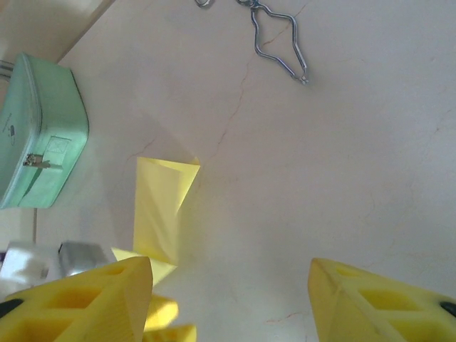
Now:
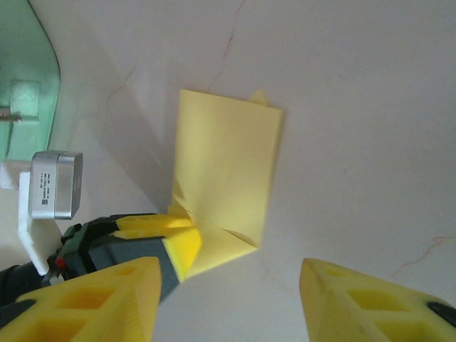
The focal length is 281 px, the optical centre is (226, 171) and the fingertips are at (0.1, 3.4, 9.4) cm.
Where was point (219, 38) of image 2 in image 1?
[216, 132]
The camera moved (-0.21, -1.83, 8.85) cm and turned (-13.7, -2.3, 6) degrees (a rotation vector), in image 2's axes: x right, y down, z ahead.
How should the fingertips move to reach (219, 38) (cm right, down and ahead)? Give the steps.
Same point in image 1: (216, 132)
Lens distortion: small
Corrected for the turn = (216, 132) rotated by (13.7, 2.3, -6) degrees = (219, 61)
Shift in y = 61 - 38 = 23 px
Pixels from centre = 61 - 171 = -110 px
Depth = (focal length * move down - pixels from centre * move ahead) / shift = (281 * (-1.83) - (-110) * 8.85) / 23 = (-514.23 - (-973.5)) / 23 = 459.27 / 23 = 20.0 cm
Right of the camera = (x - centre x) * depth / focal length = (219 - 226) * 20.0 / 281 = -0.5 cm
Down from the camera = (y - centre y) * depth / focal length = (38 - 171) * 20.0 / 281 = -9.5 cm
Offset = (right, down, depth) - fingertips = (-0.5, -9.5, 20.0) - (0.1, 3.4, 9.4) = (-0.6, -12.9, 10.6) cm
Between the fingers? no
